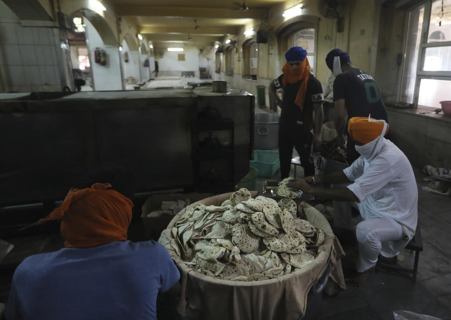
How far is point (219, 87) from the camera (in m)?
3.566
